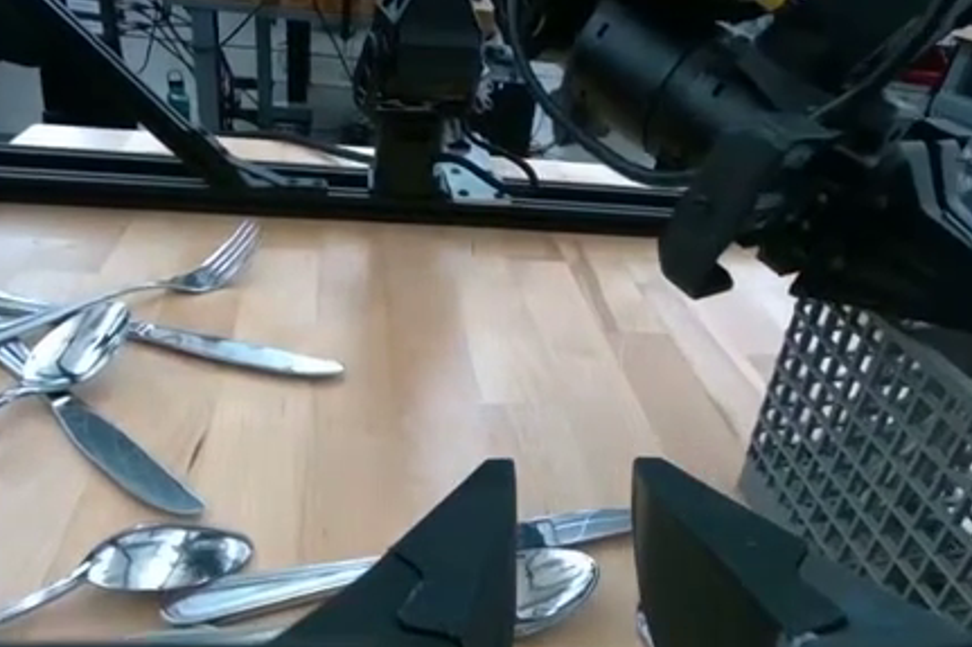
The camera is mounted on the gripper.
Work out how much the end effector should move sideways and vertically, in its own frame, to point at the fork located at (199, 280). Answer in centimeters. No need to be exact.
The sideways and vertical offset from the gripper's axis to the fork located at (199, 280) is 21 cm left and 6 cm down.
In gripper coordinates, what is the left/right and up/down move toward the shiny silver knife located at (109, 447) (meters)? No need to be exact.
It's 0.20 m left and 0.10 m down in the gripper's frame.
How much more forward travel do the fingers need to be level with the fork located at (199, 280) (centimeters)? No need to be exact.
37 cm from the fingertips.
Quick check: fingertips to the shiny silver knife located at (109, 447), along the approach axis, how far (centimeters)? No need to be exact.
It's 21 cm.
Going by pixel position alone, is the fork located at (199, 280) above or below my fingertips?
In the 2D image, the fork located at (199, 280) is above the fingertips.
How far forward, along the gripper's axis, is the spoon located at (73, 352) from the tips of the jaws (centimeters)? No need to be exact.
Approx. 26 cm.
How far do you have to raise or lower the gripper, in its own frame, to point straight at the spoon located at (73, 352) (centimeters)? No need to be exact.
The up/down move of the end effector in its own frame that lines it up with the spoon located at (73, 352) is 7 cm down.
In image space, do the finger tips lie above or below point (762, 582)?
The finger tips appear above point (762, 582) in the picture.
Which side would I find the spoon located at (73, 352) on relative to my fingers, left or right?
The spoon located at (73, 352)? left.
